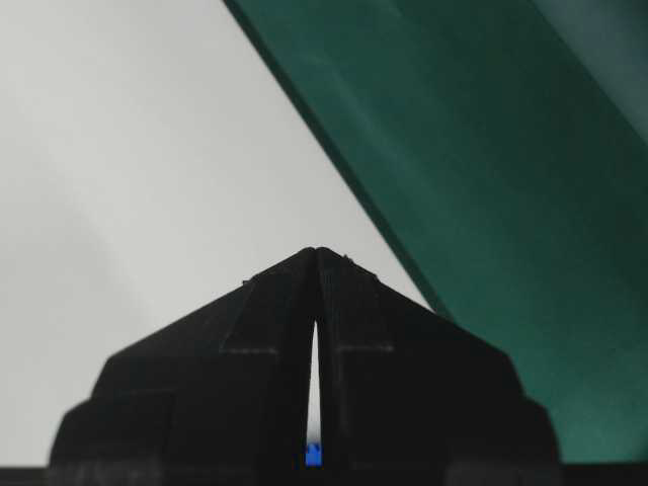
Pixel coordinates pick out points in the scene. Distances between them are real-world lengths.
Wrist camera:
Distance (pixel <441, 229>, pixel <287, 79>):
12.3 cm
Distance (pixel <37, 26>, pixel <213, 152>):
12.1 cm
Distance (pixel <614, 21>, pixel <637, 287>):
15.4 cm
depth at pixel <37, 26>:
36.2 cm
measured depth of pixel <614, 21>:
38.0 cm
